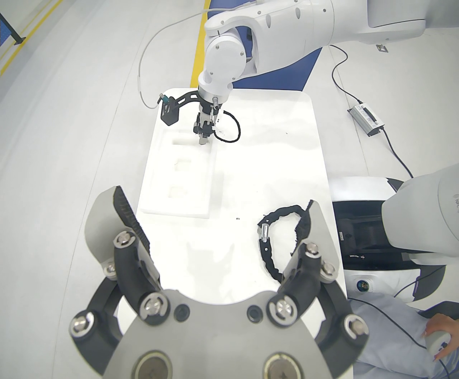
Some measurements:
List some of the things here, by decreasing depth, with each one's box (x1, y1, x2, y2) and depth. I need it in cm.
- silver power adapter: [348, 103, 384, 136]; 128.7 cm
- white foam tray: [139, 122, 217, 218]; 52.6 cm

